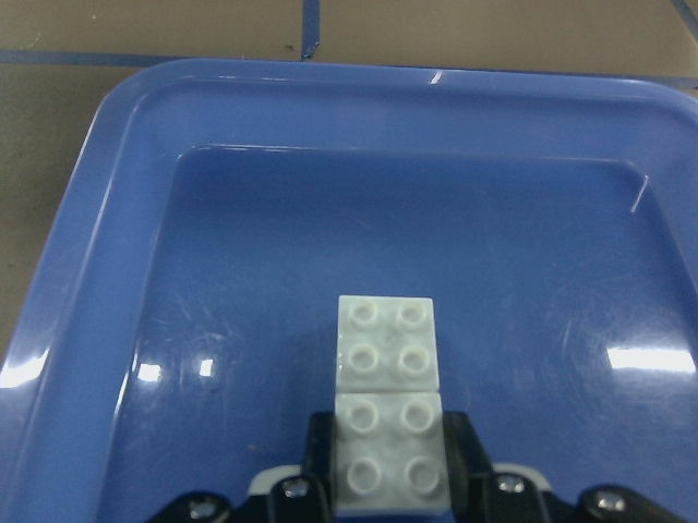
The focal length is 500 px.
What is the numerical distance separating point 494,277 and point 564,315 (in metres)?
0.03

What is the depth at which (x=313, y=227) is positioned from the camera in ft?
0.69

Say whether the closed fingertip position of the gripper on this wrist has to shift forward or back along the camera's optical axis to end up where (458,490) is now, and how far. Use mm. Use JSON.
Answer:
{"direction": "back", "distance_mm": 43}

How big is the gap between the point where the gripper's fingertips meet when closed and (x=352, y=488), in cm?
2.9

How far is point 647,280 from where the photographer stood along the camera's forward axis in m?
0.20

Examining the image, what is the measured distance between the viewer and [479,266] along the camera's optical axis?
0.669ft

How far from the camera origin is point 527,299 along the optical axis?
0.20 m

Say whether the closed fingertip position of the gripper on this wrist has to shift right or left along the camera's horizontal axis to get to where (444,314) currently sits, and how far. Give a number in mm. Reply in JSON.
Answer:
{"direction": "right", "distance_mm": 23}

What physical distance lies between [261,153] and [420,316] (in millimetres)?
113

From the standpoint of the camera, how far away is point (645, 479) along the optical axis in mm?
162

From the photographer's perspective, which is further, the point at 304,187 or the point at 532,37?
the point at 532,37

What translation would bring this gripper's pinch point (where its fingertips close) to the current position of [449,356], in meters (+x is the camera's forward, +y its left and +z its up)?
(0.022, -0.023, 0.024)

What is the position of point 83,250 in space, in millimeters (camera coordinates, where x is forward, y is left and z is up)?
(164, 89, 3)

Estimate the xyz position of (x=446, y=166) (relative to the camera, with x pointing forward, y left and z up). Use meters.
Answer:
(0.233, -0.042, 0.043)

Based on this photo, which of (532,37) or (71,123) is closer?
(71,123)

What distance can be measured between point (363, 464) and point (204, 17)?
0.26 metres

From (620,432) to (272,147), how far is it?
179mm

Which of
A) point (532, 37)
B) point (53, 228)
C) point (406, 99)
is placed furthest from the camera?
point (532, 37)

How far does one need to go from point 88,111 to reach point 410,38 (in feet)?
0.58

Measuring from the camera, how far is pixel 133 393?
0.17 metres

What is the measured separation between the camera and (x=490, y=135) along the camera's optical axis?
231mm

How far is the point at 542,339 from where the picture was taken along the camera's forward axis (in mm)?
188

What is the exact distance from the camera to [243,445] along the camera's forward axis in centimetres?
16.1

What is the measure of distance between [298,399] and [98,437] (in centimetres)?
6.3

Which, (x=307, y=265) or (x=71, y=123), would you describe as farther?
(x=71, y=123)

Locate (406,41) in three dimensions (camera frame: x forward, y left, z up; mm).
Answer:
(287, -29, 123)

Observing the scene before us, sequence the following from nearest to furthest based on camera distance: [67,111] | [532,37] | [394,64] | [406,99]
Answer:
[406,99]
[67,111]
[394,64]
[532,37]
